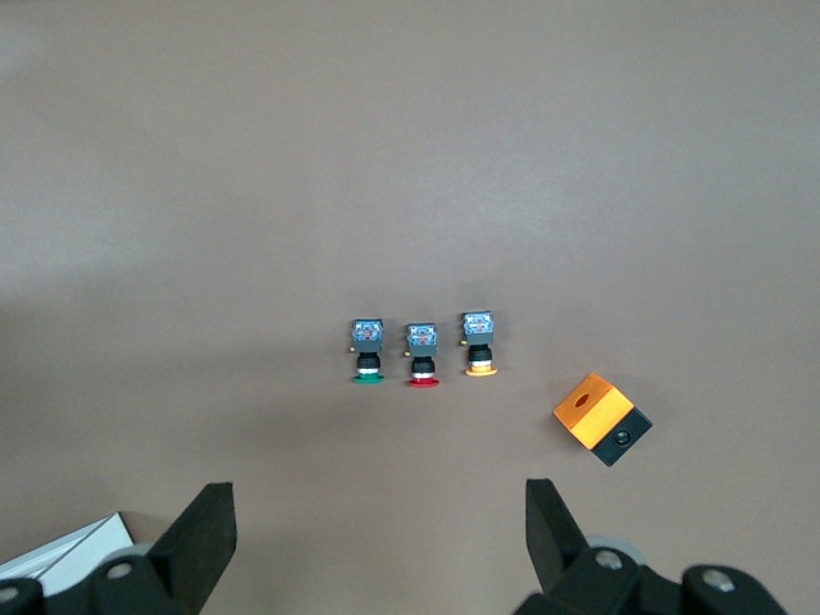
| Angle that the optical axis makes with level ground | 84° |
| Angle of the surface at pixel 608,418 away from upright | 86° |
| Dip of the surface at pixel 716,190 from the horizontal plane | 0° |
